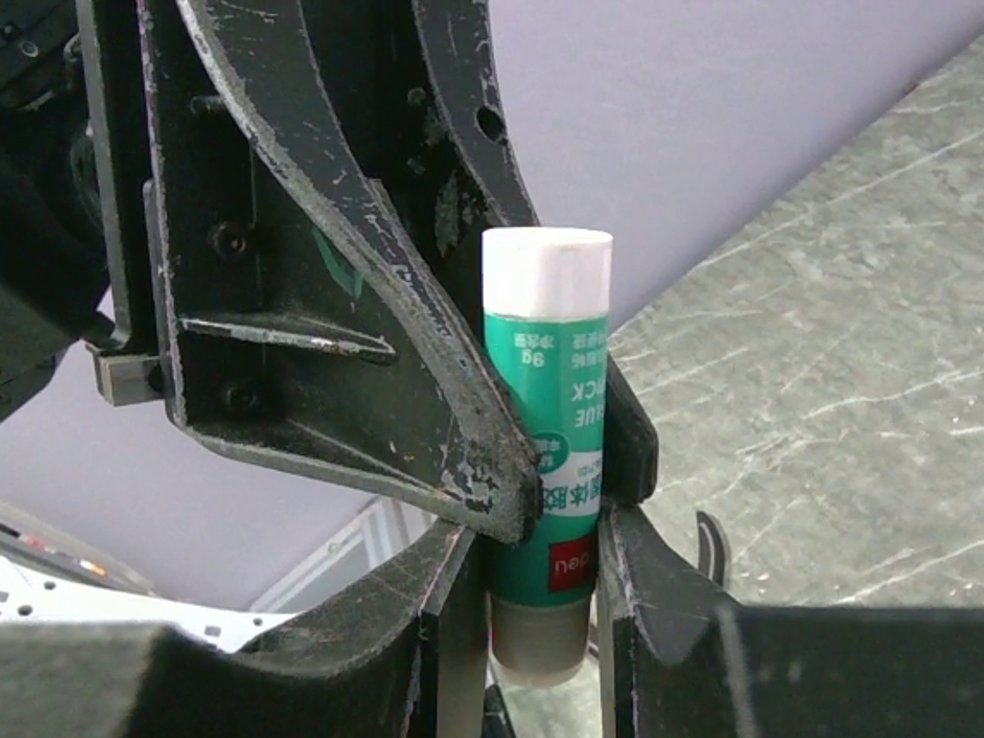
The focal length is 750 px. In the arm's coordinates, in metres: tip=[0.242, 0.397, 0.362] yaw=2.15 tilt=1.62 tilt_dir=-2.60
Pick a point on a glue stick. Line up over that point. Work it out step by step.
Glue stick: at (546, 403)
Going straight down, the gripper lands at: (550, 501)
Offset right in the image ~ 0.023 m
Offset up in the image ~ -0.013 m (measured in the arm's xy plane; from this camera angle, the point appears above the landing spot)
Image right, in the arm's axes = (cos(yaw), sin(yaw)) = (cos(2.15), sin(2.15)) = (-0.547, 0.837)
Image up, in the arm's axes = (-sin(yaw), cos(yaw)) = (-0.837, -0.547)
Move = offset right * image right + offset up * image up = 0.023 * (-0.547, 0.837) + (-0.013) * (-0.837, -0.547) = (-0.002, 0.026) m
Goal = tip + move = (0.242, 0.397) + (-0.002, 0.026) = (0.240, 0.423) m
Length of the move = sqrt((-0.002)**2 + 0.026**2) = 0.026 m
Lined up before moving (within 0.02 m)? 0.026 >= 0.02, so no
